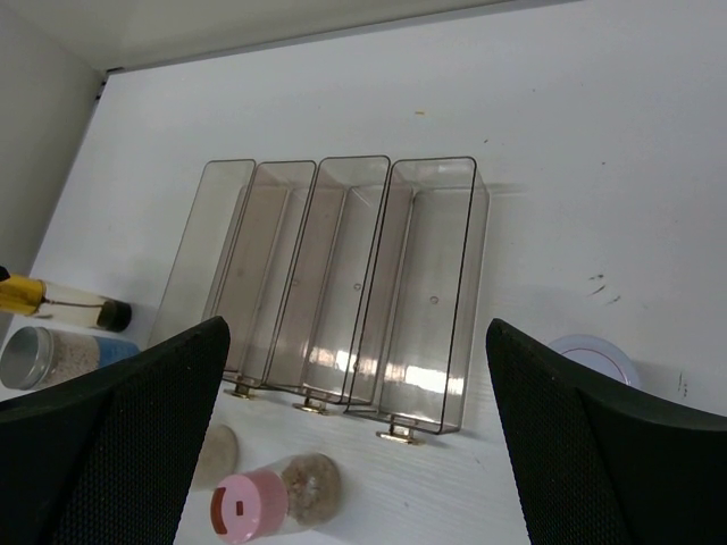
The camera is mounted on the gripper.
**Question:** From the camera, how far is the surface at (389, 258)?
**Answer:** ~0.445 meters

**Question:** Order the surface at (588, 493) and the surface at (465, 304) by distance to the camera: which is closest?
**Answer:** The surface at (588, 493)

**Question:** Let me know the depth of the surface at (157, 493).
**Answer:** ~0.101 meters

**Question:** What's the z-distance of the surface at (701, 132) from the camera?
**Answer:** ~0.363 meters

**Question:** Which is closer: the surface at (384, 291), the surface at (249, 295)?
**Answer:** The surface at (384, 291)

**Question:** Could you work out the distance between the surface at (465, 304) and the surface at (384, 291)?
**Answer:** ~0.081 meters

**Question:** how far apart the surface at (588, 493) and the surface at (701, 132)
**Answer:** ~0.399 meters

